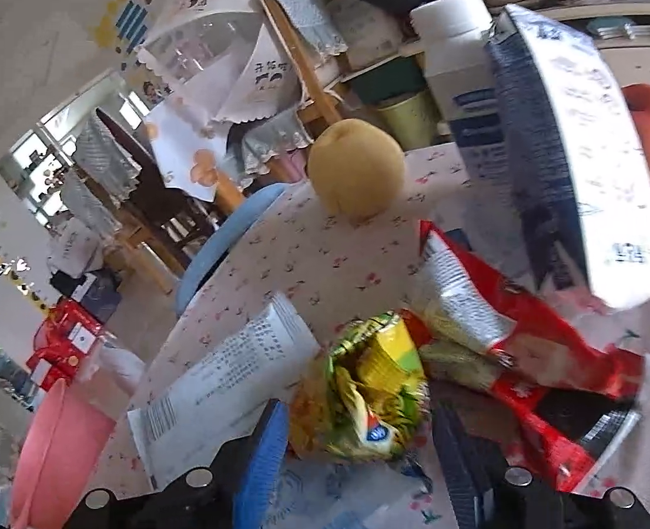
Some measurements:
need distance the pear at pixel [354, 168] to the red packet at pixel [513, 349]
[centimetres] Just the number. 19.2
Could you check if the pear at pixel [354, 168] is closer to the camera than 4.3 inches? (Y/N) N
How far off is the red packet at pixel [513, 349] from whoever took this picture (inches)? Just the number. 4.1
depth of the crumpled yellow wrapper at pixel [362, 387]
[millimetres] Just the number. 103
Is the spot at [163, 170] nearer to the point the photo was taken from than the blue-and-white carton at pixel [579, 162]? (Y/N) N
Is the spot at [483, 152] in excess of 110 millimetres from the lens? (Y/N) Y
